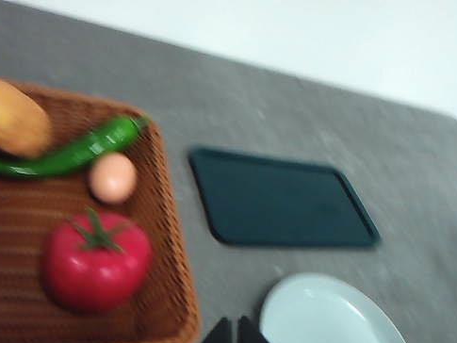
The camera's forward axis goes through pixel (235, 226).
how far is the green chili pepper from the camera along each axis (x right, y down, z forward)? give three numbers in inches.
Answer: (-4.7, -3.8, 17.3)
